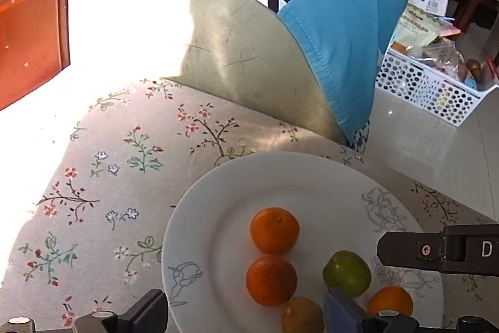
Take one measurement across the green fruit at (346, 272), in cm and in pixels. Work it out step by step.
True span ≈ 3.2 cm
Endpoints: (326, 263), (370, 283)
Span in pixels = √((370 − 326)² + (283 − 263)²) = 48 px
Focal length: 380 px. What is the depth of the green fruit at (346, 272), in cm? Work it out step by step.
Distance from the camera = focal length × true span ÷ span in pixels = 380 × 3.2 ÷ 48 = 25.3 cm
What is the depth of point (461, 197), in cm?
91.0
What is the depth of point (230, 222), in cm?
26.8
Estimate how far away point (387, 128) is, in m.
1.057
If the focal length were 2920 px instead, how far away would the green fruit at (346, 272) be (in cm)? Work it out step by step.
Distance from the camera = focal length × true span ÷ span in pixels = 2920 × 3.2 ÷ 48 = 194.7 cm
